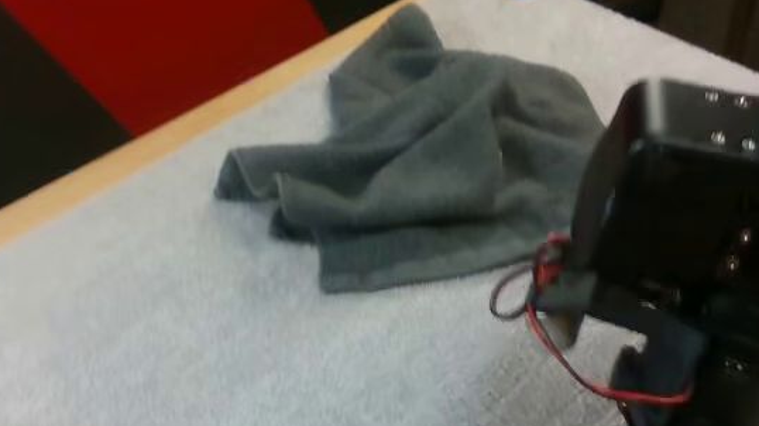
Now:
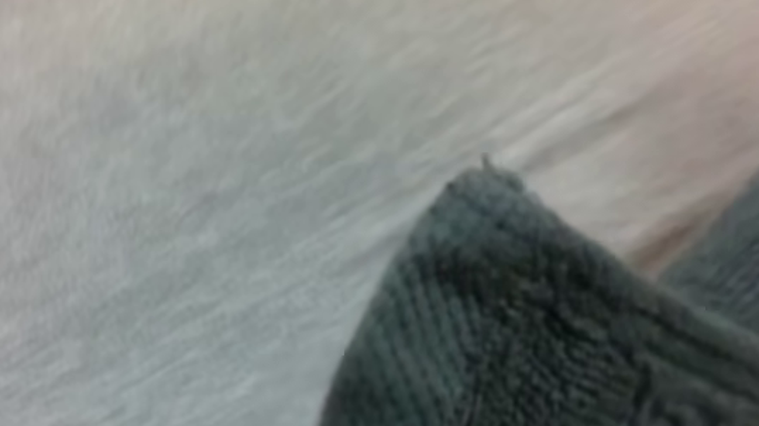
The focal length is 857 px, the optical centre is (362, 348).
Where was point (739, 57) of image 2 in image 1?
out of view
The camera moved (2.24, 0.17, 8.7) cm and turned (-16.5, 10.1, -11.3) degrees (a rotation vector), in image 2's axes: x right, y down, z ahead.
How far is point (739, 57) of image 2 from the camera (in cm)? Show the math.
Match in image 1: out of view, so can't triangulate
Depth ~ 49.5 cm
